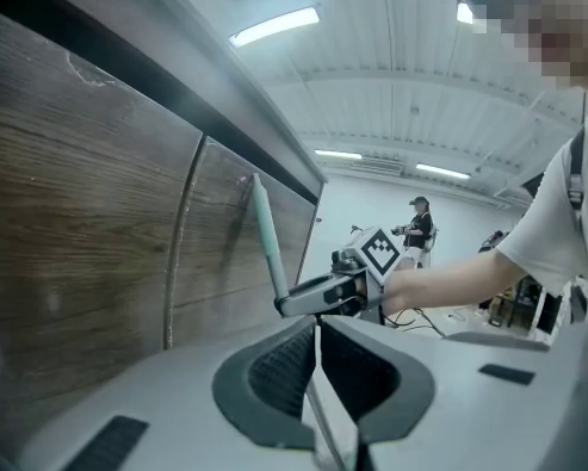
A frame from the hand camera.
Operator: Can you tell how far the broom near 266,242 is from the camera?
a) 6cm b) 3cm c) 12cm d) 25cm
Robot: d) 25cm
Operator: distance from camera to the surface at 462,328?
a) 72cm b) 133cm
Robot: b) 133cm
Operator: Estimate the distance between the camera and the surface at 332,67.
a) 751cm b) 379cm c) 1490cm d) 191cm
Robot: d) 191cm
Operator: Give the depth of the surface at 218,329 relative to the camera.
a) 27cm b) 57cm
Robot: a) 27cm
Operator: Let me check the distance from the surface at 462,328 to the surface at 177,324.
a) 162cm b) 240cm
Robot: b) 240cm
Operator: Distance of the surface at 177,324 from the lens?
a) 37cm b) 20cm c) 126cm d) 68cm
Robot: b) 20cm
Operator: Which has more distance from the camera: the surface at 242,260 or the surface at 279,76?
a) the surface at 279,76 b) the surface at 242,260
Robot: a) the surface at 279,76
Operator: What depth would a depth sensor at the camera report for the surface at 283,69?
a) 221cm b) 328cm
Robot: a) 221cm
